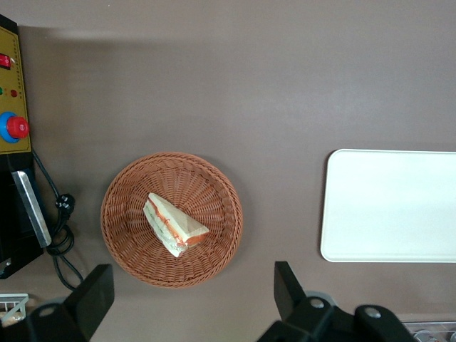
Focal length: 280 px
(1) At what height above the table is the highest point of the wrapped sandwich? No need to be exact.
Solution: 124 mm.
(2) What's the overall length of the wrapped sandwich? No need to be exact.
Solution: 135 mm.
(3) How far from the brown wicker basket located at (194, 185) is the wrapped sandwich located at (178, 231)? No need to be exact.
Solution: 123 mm.
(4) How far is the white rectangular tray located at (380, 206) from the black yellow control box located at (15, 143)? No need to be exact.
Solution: 786 mm.
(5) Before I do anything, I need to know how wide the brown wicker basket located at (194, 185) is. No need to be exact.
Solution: 287 mm.
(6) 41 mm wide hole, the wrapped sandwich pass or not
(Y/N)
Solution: N.
